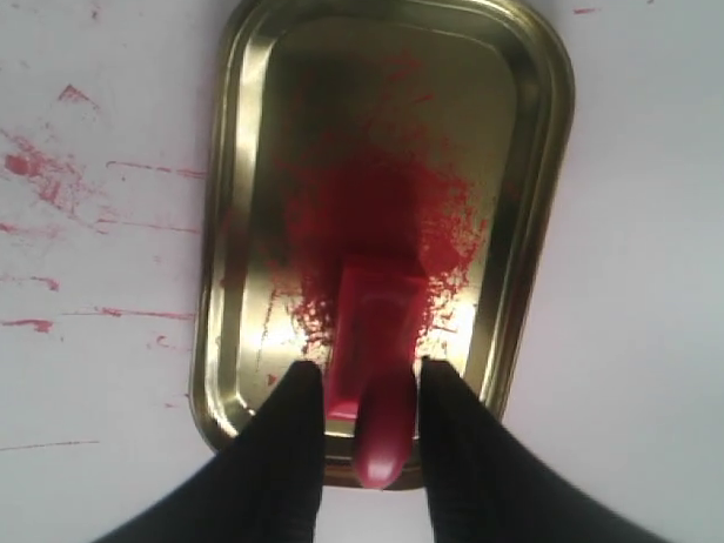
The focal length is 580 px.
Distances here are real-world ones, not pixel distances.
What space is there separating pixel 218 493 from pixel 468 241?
10.0 cm

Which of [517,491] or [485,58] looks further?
[485,58]

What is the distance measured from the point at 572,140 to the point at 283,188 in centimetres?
7.5

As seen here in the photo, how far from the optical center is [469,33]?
13.7 centimetres

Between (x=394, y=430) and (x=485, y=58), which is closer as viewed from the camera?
(x=394, y=430)

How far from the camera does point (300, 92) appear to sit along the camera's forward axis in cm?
14.0

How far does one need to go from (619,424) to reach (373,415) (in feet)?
0.306

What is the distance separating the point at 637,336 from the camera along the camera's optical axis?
0.166 m

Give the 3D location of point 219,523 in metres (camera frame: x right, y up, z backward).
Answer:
(-0.016, -0.028, -0.066)

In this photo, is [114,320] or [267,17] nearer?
[267,17]

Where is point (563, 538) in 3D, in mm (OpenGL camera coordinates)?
(21, -28, -62)

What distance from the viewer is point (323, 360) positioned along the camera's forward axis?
0.531 feet

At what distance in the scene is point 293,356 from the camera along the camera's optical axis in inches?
6.33

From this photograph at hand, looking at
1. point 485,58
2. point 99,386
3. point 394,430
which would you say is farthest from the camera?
point 99,386

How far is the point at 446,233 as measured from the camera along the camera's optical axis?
15.3 cm

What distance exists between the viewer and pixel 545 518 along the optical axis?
2.62 inches

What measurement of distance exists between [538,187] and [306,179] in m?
0.060

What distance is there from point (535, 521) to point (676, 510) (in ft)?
0.495

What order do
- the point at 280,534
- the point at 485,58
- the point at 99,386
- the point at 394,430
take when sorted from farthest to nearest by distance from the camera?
the point at 99,386, the point at 485,58, the point at 394,430, the point at 280,534

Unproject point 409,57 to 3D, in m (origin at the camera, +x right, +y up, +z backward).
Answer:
(0.012, 0.052, -0.139)

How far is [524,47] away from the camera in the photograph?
0.452 ft

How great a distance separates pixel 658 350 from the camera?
0.551ft

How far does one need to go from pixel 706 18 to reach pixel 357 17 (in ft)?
0.282
